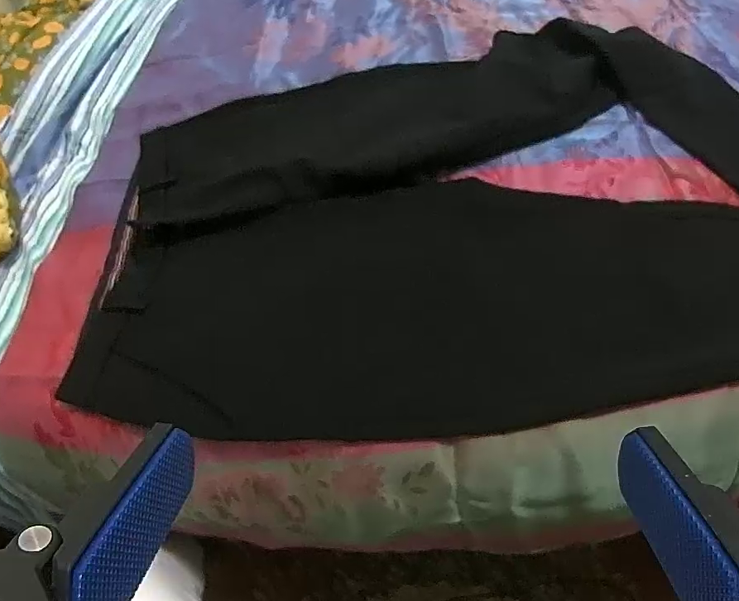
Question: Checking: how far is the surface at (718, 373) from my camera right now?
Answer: Approximately 279 millimeters.

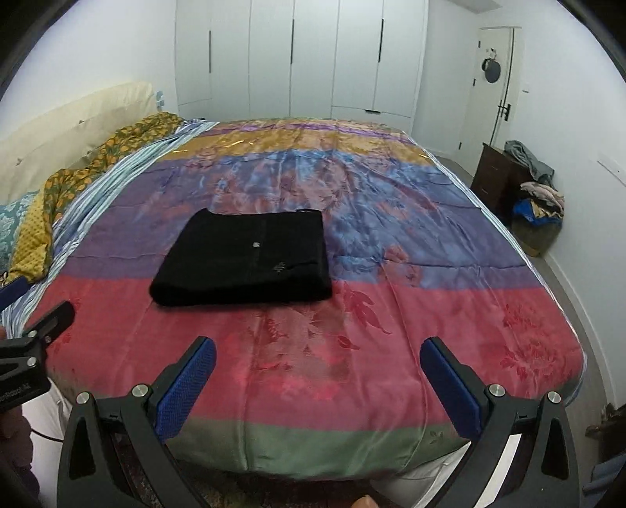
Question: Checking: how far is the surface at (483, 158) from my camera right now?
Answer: Approximately 1452 millimeters.

